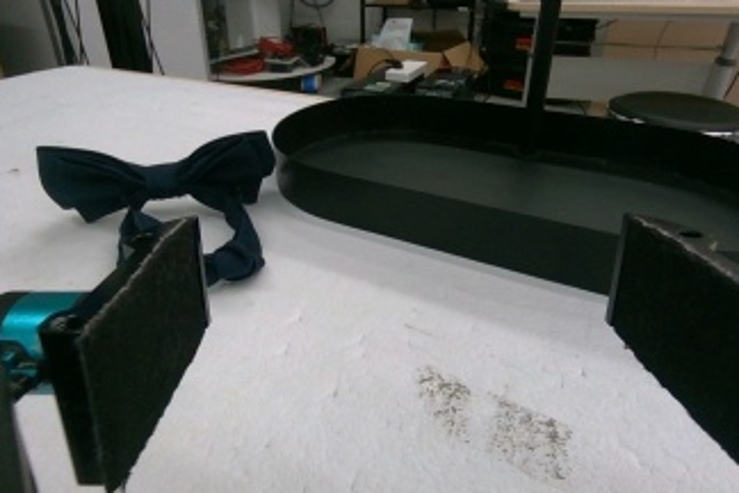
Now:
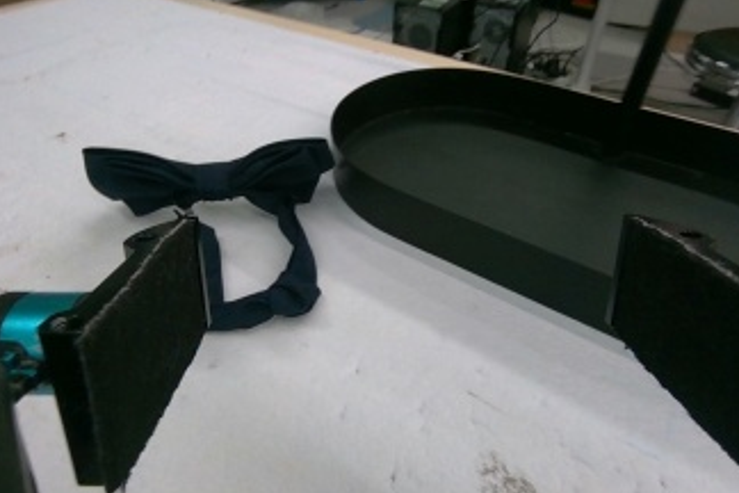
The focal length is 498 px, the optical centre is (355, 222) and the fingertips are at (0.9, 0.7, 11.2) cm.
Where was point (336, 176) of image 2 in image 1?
[278, 180]
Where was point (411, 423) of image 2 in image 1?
[352, 352]
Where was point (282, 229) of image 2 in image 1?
[228, 221]
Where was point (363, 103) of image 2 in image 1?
[304, 124]
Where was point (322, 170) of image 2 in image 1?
[264, 169]
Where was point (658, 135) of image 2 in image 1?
[565, 133]
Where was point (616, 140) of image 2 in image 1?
[529, 140]
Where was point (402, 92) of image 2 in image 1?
[339, 117]
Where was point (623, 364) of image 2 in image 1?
[546, 295]
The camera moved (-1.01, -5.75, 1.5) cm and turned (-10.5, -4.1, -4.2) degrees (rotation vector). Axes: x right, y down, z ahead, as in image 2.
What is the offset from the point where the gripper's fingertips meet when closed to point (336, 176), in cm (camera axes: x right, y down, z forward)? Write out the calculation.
Match in image 1: (278, 180)
Lens distortion: small
Corrected for the turn = (278, 180) rotated by (10.5, 4.1, 4.2) degrees = (319, 82)
Shift in y = 82 - 176 = -94 px
Pixels from centre = 82 - 222 = -140 px
Depth = (focal length × move down - pixels from centre × move ahead) / shift = (498 × (-5.75) - (-140) × 1.5) / (-94) = (-2863.5 - (-210)) / (-94) = -2653.5 / (-94) = 28.2 cm
Right of the camera = (x - centre x) × depth / focal length = (336 - 355) × 28.2 / 498 = -1.1 cm
Down from the camera = (y - centre y) × depth / focal length = (176 - 222) × 28.2 / 498 = -2.6 cm
From the fingertips = (right, down, depth) - fingertips = (-1.1, -2.6, 28.2) - (0.9, 0.7, 11.2) = (-2.0, -3.3, 17.0) cm
Is that point where the fingertips would close? no
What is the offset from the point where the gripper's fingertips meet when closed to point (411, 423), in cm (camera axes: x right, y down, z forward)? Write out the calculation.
Match in image 1: (352, 352)
Lens distortion: small
Corrected for the turn = (352, 352) rotated by (10.5, 4.1, 4.2) degrees = (381, 259)
Shift in y = 259 - 423 = -164 px
Pixels from centre = 259 - 222 = 37 px
Depth = (focal length × move down - pixels from centre × move ahead) / shift = (498 × (-5.75) - 37 × 1.5) / (-164) = (-2863.5 - 55.5) / (-164) = -2919 / (-164) = 17.8 cm
Right of the camera = (x - centre x) × depth / focal length = (411 - 355) × 17.8 / 498 = 2.0 cm
Down from the camera = (y - centre y) × depth / focal length = (423 - 222) × 17.8 / 498 = 7.2 cm
From the fingertips = (right, down, depth) - fingertips = (2.0, 7.2, 17.8) - (0.9, 0.7, 11.2) = (1.1, 6.5, 6.6) cm
Is that point where the fingertips would close? no
